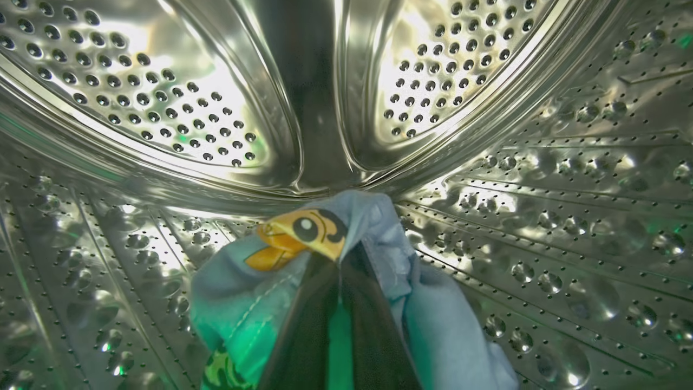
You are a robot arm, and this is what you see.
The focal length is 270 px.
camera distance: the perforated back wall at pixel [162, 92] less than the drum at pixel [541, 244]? Nope
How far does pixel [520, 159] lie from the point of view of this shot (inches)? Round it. 9
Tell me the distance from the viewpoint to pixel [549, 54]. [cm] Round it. 22
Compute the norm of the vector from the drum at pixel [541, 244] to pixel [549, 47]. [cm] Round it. 17
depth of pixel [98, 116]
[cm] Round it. 23
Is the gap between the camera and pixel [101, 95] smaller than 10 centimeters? Nope
